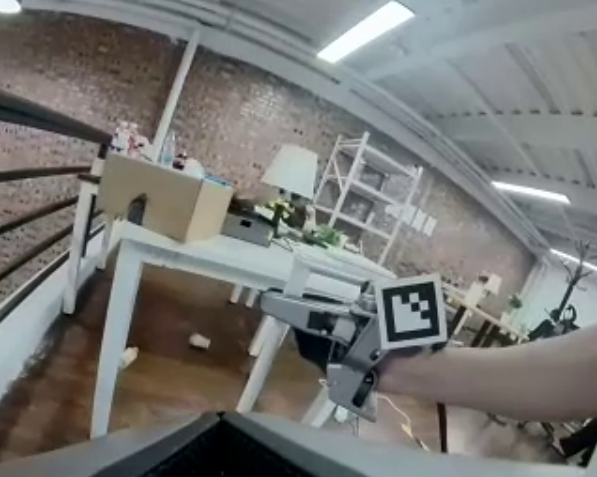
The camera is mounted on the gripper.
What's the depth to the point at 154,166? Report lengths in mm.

532 mm

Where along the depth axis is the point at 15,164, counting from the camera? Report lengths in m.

2.343 m

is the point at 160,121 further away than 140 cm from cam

yes

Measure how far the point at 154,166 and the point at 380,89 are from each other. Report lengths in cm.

356.2 cm

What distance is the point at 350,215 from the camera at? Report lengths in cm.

405.1 cm

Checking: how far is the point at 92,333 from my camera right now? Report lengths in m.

1.122 m

